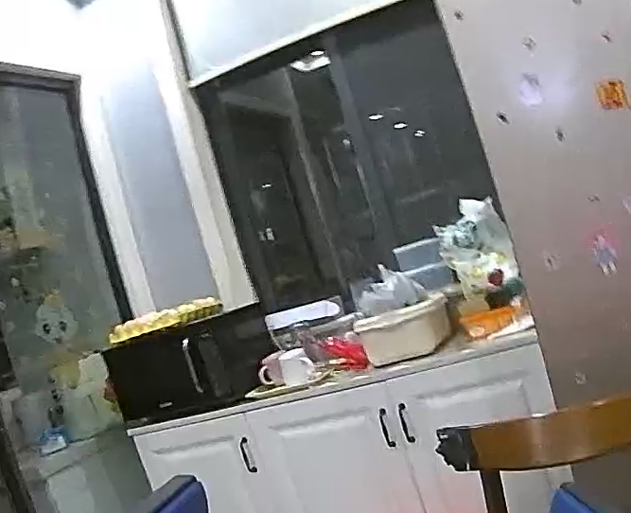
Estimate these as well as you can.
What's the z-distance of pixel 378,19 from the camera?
About 2.31 m.
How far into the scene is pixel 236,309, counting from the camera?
About 2.26 m.
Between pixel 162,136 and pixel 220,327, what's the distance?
About 0.84 m.
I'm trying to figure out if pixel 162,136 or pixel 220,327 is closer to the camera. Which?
Pixel 220,327.
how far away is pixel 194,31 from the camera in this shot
About 2.53 m.
